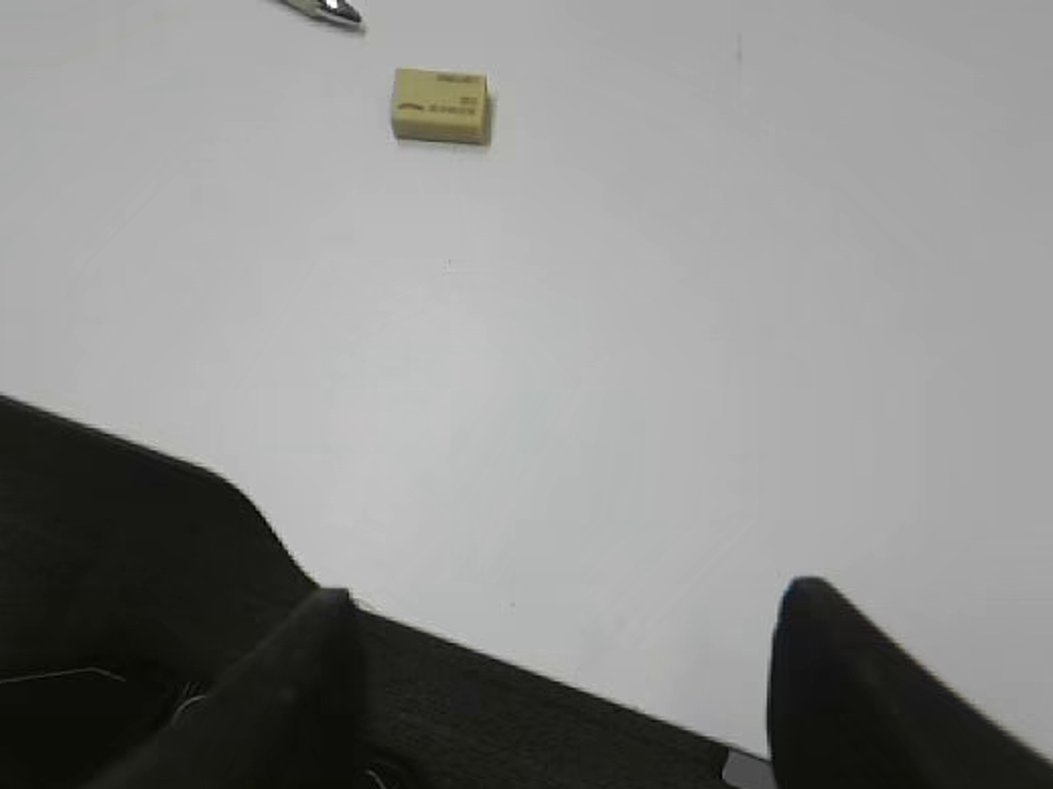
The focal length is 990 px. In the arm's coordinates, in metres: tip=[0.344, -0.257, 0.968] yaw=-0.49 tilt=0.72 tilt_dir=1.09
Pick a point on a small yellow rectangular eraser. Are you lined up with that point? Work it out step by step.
Small yellow rectangular eraser: at (439, 106)
Going straight down, the gripper lands at: (564, 742)
Error right in the image ≈ -0.042 m
Error up in the image ≈ 0.201 m
Image right, in the arm's axes = (cos(yaw), sin(yaw)) = (cos(-0.49), sin(-0.49)) = (0.882, -0.471)
Image up, in the arm's axes = (-sin(yaw), cos(yaw)) = (0.471, 0.882)
Move = error right * image right + error up * image up = -0.042 * (0.882, -0.471) + 0.201 * (0.471, 0.882) = (0.058, 0.197) m
Target = tip + move = (0.344, -0.257) + (0.058, 0.197) = (0.402, -0.060) m
Length of the move = sqrt(0.058^2 + 0.197^2) = 0.205 m
Lined up (within 0.02 m)? 0.205 >= 0.02, so no
